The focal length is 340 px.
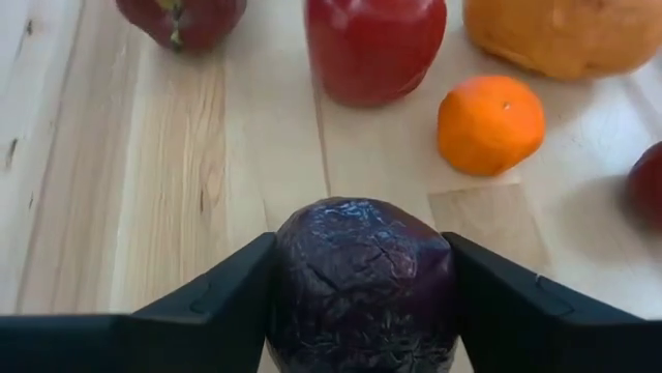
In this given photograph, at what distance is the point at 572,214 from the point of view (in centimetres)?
15.3

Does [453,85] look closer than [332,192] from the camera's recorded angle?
No

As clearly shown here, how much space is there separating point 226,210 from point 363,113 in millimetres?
81

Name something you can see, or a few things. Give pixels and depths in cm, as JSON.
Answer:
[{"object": "dark purple fruit", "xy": [361, 280], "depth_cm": 8.1}, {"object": "red apple", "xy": [373, 41], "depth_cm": 13.3}, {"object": "small orange fruit", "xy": [491, 122], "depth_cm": 13.3}]

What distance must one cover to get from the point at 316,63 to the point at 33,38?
5.97 inches

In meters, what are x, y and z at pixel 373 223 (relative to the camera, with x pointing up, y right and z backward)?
(-0.009, 0.011, -0.091)

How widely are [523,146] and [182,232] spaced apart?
0.471 feet

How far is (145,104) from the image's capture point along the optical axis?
0.163m

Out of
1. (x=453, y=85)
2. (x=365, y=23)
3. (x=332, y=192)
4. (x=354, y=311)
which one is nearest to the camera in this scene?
(x=354, y=311)

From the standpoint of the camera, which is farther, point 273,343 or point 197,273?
point 197,273

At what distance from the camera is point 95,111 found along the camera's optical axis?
15.9cm

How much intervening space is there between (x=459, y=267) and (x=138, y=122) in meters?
0.153

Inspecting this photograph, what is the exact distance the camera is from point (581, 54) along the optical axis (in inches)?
6.15

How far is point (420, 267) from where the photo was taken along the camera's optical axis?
0.084 meters

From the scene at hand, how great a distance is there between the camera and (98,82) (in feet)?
0.545

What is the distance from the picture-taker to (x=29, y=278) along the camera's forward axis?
0.419ft

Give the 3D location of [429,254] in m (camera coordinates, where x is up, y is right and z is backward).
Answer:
(-0.017, 0.025, -0.087)

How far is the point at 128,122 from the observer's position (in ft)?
0.518
